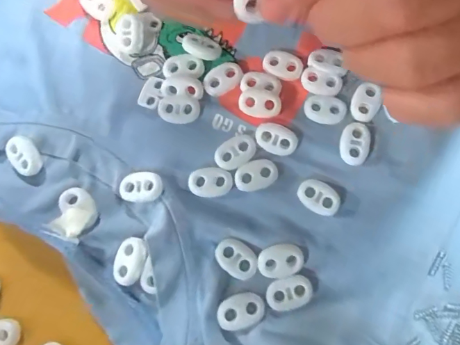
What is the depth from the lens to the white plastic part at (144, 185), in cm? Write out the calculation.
Edges: (118, 188), (163, 188)
Real span across the line of sight: about 2.3 cm
Span in pixels = 163 - 118 = 45 px
Focal length: about 410 px
Distance = focal length * real span / span in pixels = 410 * 2.3 / 45 = 21.0 cm
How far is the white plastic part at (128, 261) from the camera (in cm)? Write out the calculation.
Edges: (137, 237), (123, 286)
Real span across the line of sight: about 2.5 cm
Span in pixels = sqrt((137 - 123)^2 + (286 - 237)^2) = 51 px
Distance = focal length * real span / span in pixels = 410 * 2.5 / 51 = 20.1 cm
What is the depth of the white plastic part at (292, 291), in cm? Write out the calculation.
Edges: (265, 293), (313, 293)
Real span across the line of sight: about 2.3 cm
Span in pixels = 313 - 265 = 48 px
Distance = focal length * real span / span in pixels = 410 * 2.3 / 48 = 19.6 cm
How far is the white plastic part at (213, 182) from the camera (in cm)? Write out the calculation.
Edges: (187, 182), (232, 182)
Real span across the line of sight: about 2.3 cm
Span in pixels = 232 - 187 = 45 px
Distance = focal length * real span / span in pixels = 410 * 2.3 / 45 = 21.0 cm
